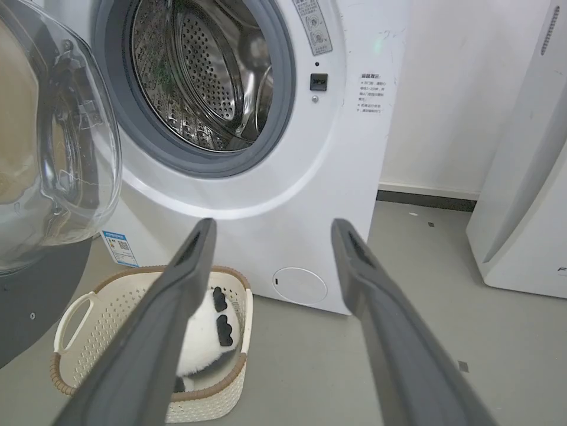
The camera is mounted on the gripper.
What is the distance between the camera and pixel (482,283)?
(a) 10 in
(b) 48 in
(c) 29 in
(d) 17 in
(c) 29 in

Of pixel (151,327) and pixel (254,222), is the latter farther from the camera?
(a) Yes
(b) No
(a) Yes

Which is nearest the camera out of pixel (492,39) and pixel (289,270)?
(a) pixel (289,270)
(b) pixel (492,39)
(a) pixel (289,270)

closest to cam between pixel (129,37) and pixel (481,357)?
(a) pixel (129,37)
(b) pixel (481,357)
(a) pixel (129,37)

Please give distance of pixel (129,37) from pixel (492,39).
(a) 108 in
(b) 17 in
(c) 58 in
(d) 32 in
(d) 32 in

How distant is pixel (254,222) from pixel (151,327)?
(a) 9 in
(b) 2 in
(c) 4 in
(d) 18 in
(d) 18 in

